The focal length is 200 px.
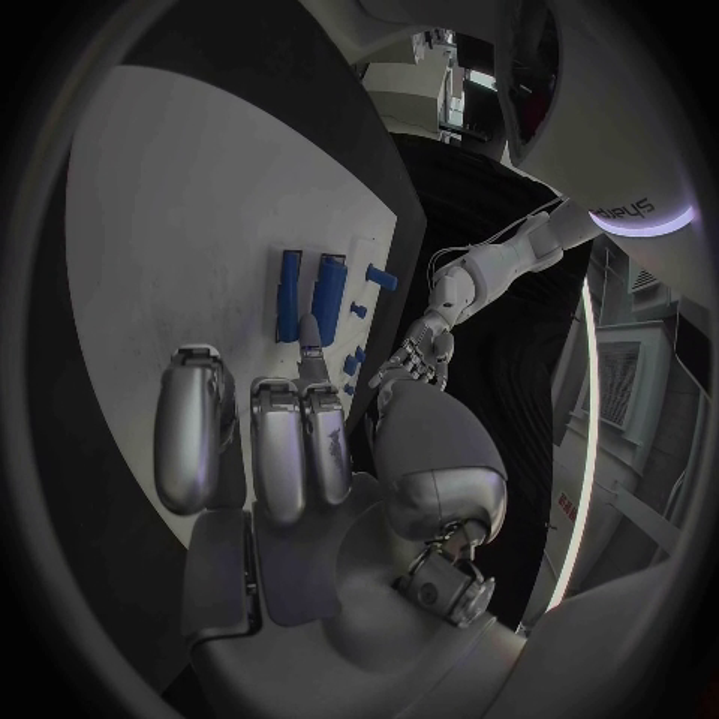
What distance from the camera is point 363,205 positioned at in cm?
21.0

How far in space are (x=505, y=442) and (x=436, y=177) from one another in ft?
4.538

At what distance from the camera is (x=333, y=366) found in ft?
0.926

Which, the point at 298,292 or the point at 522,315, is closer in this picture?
the point at 298,292

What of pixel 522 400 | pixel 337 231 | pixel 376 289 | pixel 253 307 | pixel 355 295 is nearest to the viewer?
pixel 253 307

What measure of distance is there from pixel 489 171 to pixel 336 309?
1552 mm

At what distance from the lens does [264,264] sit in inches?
4.71

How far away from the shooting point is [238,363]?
0.423 feet

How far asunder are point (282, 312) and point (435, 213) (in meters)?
1.407

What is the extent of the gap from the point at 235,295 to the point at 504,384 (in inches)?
52.89

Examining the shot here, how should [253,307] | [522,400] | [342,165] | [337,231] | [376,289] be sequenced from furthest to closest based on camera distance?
[522,400] > [376,289] > [337,231] > [342,165] > [253,307]

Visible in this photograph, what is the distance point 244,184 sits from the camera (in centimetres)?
8.4

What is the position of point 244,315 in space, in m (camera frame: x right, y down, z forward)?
(-0.072, -0.023, 0.120)

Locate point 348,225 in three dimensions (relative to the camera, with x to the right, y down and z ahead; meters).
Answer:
(-0.007, -0.113, 0.195)

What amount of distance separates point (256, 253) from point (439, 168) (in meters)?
1.525

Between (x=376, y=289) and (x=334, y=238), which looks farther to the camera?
(x=376, y=289)

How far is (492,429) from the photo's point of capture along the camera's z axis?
2.814 ft

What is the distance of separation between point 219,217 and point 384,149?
0.230 m

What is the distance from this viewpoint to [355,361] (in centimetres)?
31.6

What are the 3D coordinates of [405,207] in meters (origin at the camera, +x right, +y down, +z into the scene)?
(0.103, -0.248, 0.360)

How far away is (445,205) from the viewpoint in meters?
1.125

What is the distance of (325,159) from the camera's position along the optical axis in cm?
13.1

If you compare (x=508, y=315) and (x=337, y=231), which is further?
(x=508, y=315)
